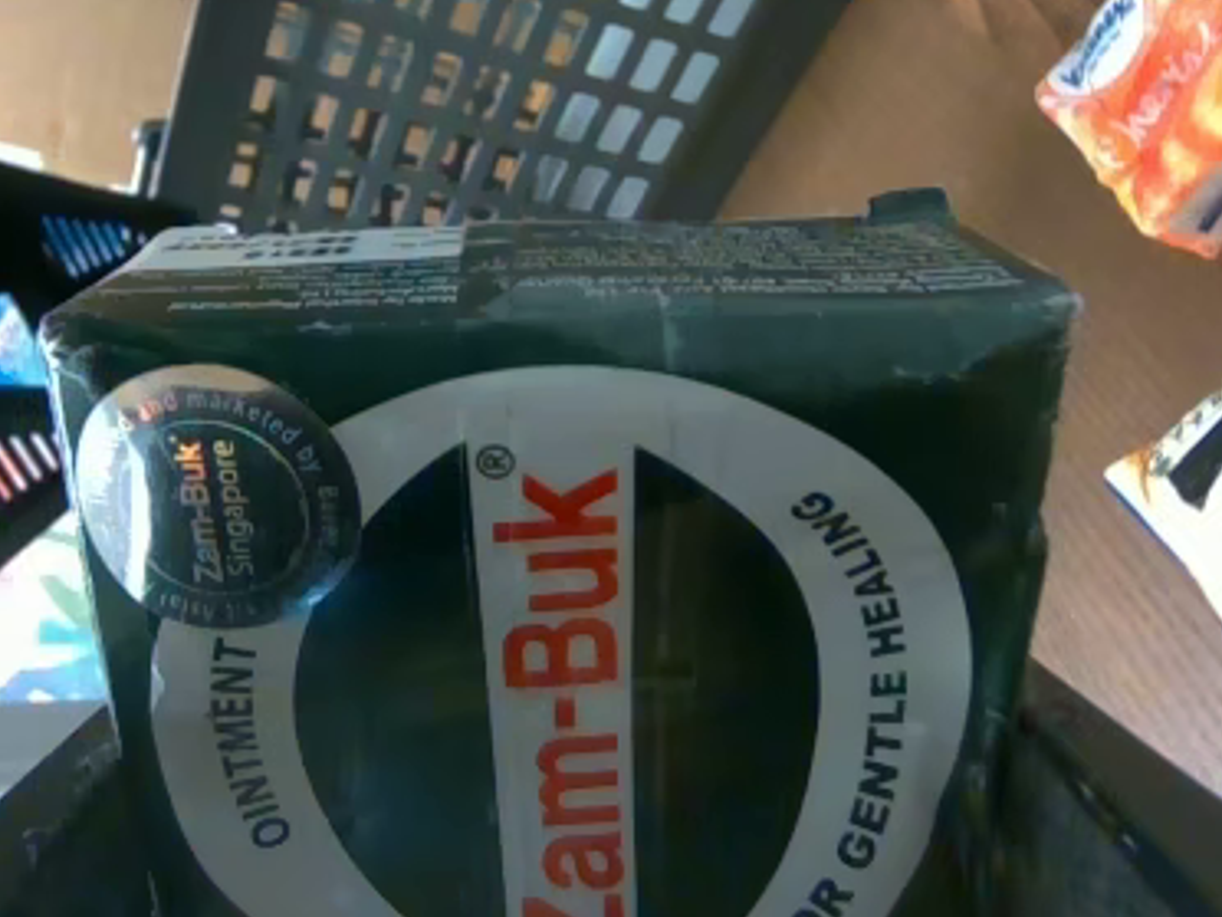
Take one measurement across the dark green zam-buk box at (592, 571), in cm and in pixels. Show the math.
Actual size ≈ 5.8 cm
Opposite edges: (94, 593), (1043, 552)
Size in the image = √((1043 − 94)² + (593 − 552)²) = 950 px
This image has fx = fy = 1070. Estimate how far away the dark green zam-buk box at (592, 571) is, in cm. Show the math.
Distance = focal length × actual size ÷ size in the image = 1070 × 5.8 ÷ 950 = 6.5 cm
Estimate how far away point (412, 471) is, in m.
0.061
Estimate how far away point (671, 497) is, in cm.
6.2
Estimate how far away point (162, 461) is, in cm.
6.1
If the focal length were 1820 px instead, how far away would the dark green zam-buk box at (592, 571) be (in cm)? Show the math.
Distance = focal length × actual size ÷ size in the image = 1820 × 5.8 ÷ 950 = 11.1 cm
